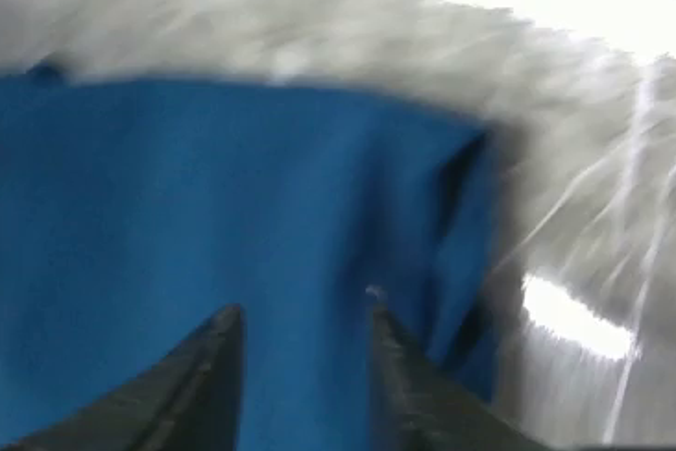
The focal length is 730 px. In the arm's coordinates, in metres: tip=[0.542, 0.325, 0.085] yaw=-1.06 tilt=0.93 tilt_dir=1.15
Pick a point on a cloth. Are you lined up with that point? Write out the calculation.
Cloth: at (106, 213)
Spot straight below the gripper: (408, 286)
Error right in the picture ~ -0.118 m
Error up in the picture ~ 0.008 m
Picture right, in the arm's axes = (cos(yaw), sin(yaw)) = (cos(-1.06), sin(-1.06)) = (0.489, -0.872)
Picture up, in the arm's axes = (-sin(yaw), cos(yaw)) = (0.872, 0.489)
Move = error right * picture right + error up * picture up = -0.118 * (0.489, -0.872) + 0.008 * (0.872, 0.489) = (-0.051, 0.107) m
New position = tip + move = (0.542, 0.325) + (-0.051, 0.107) = (0.491, 0.432) m
Length of the move = sqrt((-0.051)**2 + 0.107**2) = 0.119 m
Lined up (within 0.02 m)? 0.119 >= 0.02, so no
